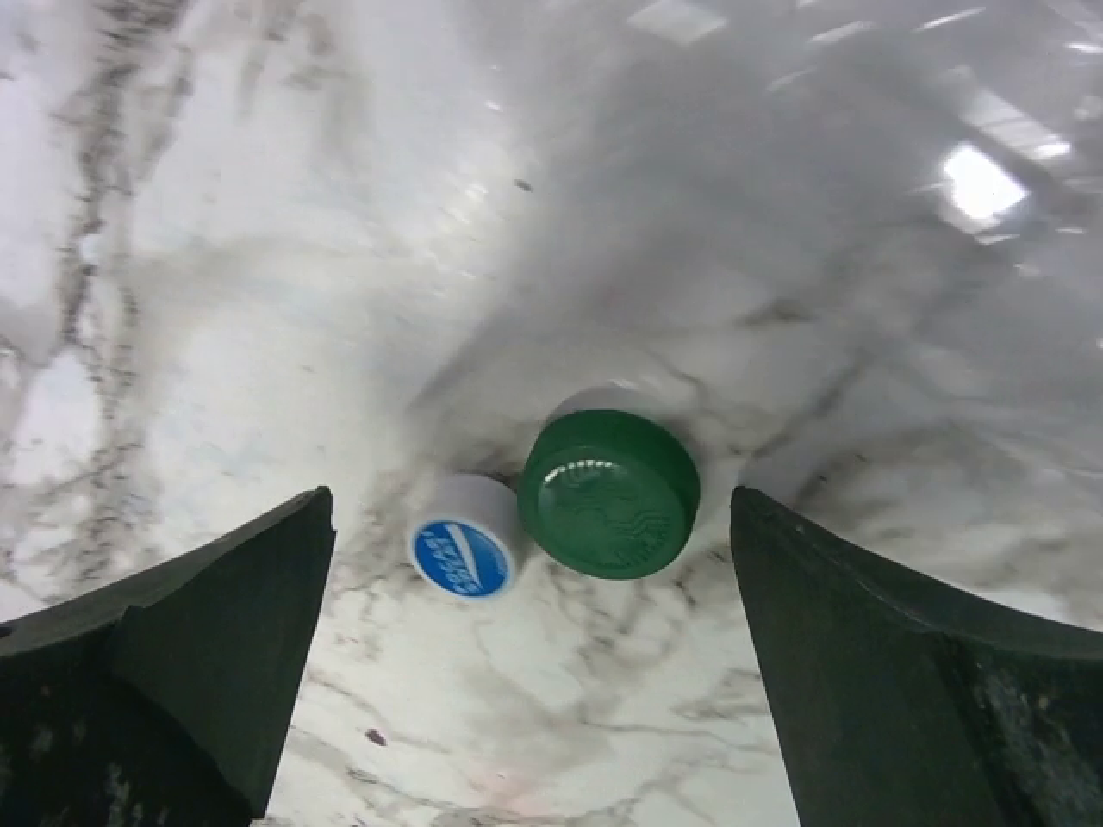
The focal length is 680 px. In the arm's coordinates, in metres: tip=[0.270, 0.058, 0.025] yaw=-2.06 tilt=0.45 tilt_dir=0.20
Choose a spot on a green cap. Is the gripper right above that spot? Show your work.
Green cap: pixel (610, 483)
Where the gripper would land: (530, 506)
Error right in the image: about 0.018 m
Error up in the image: about 0.009 m
Image right, in the arm's axes = (cos(yaw), sin(yaw)) = (cos(-2.06), sin(-2.06)) = (-0.470, -0.883)
Image up, in the arm's axes = (-sin(yaw), cos(yaw)) = (0.883, -0.470)
Move = error right * image right + error up * image up = 0.018 * (-0.470, -0.883) + 0.009 * (0.883, -0.470) = (-0.001, -0.020) m
Goal = tip + move = (0.270, 0.058) + (-0.001, -0.020) = (0.269, 0.038) m
Distance to move = sqrt((-0.001)^2 + (-0.020)^2) = 0.02002 m
Lined up (within 0.02 m)? 0.02002 >= 0.02, so no
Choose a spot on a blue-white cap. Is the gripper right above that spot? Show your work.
Blue-white cap: pixel (469, 547)
Where the gripper would land: (530, 506)
Error right in the image: about -0.016 m
Error up in the image: about -0.015 m
Image right, in the arm's axes = (cos(yaw), sin(yaw)) = (cos(-2.06), sin(-2.06)) = (-0.470, -0.883)
Image up, in the arm's axes = (-sin(yaw), cos(yaw)) = (0.883, -0.470)
Move = error right * image right + error up * image up = -0.016 * (-0.470, -0.883) + (-0.015) * (0.883, -0.470) = (-0.006, 0.021) m
Goal = tip + move = (0.270, 0.058) + (-0.006, 0.021) = (0.264, 0.079) m
Distance to move = sqrt((-0.006)^2 + 0.021^2) = 0.022 m
Lined up (within 0.02 m)? 0.022 >= 0.02, so no
